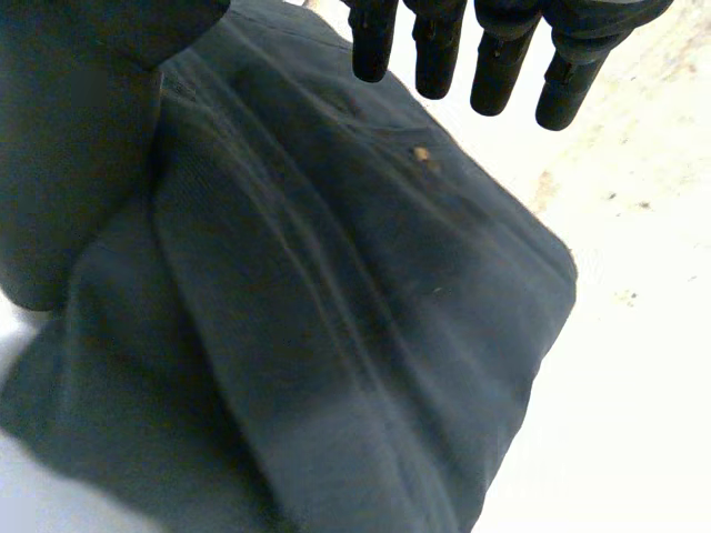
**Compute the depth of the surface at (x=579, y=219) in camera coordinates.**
60.3 cm

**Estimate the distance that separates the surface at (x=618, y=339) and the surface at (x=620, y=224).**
15.2 cm

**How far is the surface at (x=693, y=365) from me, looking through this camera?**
53.2 cm

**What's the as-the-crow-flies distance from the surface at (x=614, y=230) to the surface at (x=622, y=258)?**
3.8 cm

